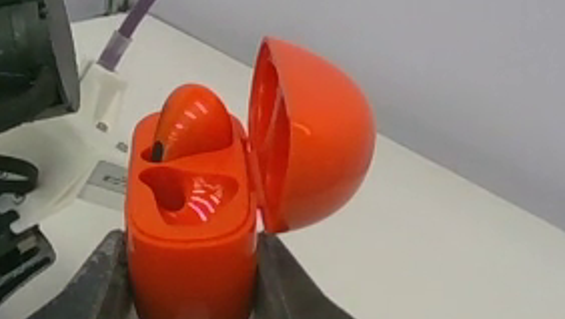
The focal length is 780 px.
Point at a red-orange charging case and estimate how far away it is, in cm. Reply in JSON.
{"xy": [193, 207], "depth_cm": 11.9}
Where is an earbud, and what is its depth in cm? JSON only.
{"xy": [193, 123], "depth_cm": 13.4}
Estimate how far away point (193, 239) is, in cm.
11.3
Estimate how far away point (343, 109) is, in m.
0.119
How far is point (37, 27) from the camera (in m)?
0.267
